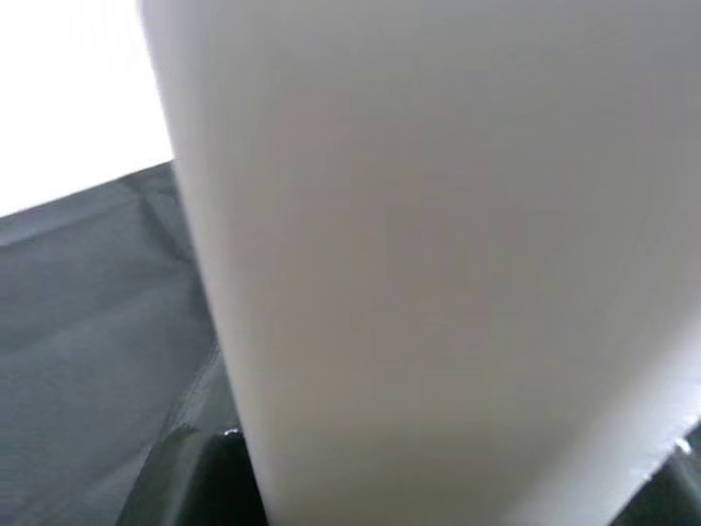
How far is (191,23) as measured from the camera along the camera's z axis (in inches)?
3.09

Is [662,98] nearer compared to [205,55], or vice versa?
[662,98]

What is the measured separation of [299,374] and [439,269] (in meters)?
0.02

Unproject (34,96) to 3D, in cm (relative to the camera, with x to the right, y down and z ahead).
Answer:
(-28.3, -14.6, 39.1)

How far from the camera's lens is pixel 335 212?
3.9 centimetres

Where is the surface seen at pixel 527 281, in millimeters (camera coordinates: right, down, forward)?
(18, 2, 47)

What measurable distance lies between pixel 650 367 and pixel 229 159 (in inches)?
2.10

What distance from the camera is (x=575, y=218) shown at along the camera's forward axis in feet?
0.14

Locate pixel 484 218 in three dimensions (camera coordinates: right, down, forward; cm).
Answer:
(1.3, -0.4, 4.4)

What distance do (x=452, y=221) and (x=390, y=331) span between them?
14 millimetres

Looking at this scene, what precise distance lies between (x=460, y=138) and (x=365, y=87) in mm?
10

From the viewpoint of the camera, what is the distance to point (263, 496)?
0.199 feet

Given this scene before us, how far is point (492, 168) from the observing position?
0.137 ft

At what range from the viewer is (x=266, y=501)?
61 mm

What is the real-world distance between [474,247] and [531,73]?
0.65 inches

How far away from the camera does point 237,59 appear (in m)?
0.04

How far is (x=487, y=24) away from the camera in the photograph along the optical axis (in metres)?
0.04

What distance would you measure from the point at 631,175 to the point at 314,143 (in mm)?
29

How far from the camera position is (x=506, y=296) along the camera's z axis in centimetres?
4.8

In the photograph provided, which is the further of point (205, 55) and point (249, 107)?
point (205, 55)
